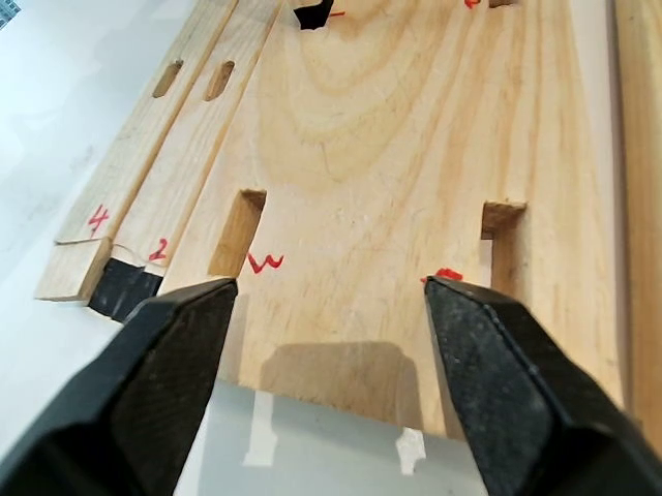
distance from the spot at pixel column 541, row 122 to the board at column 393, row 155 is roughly 0.05 meters
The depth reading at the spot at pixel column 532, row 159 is 0.11 meters.
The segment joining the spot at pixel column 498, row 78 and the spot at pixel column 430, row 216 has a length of 0.07 meters.
